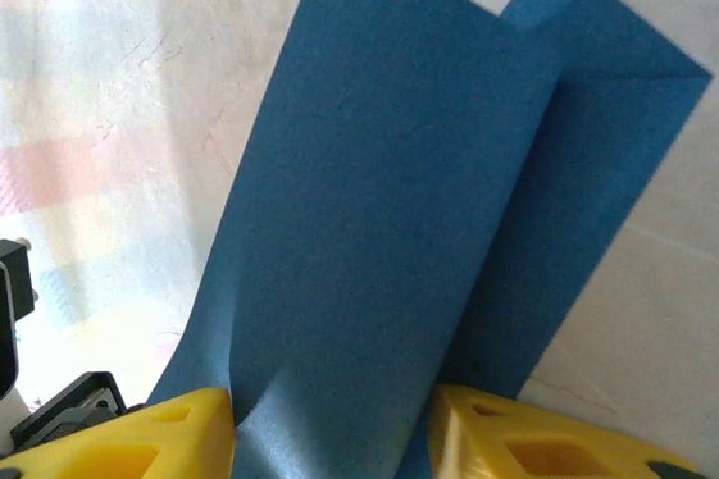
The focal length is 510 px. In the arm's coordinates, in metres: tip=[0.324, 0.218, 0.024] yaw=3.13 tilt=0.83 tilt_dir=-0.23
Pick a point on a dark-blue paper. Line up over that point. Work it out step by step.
Dark-blue paper: pixel (444, 151)
Spot straight below the gripper: (338, 409)
Gap right in the image ~ 0.016 m
Gap up in the image ~ 0.049 m
Image right, in the arm's axes = (cos(yaw), sin(yaw)) = (cos(3.13), sin(3.13)) = (-1.000, 0.012)
Image up, in the arm's axes = (-sin(yaw), cos(yaw)) = (-0.012, -1.000)
Move = gap right * image right + gap up * image up = 0.016 * (-1.000, 0.012) + 0.049 * (-0.012, -1.000) = (-0.017, -0.049) m
New position = tip + move = (0.324, 0.218) + (-0.017, -0.049) = (0.307, 0.169) m
Distance to move = sqrt((-0.017)**2 + (-0.049)**2) = 0.052 m
Already lined up (within 0.02 m)? 0.052 >= 0.02, so no
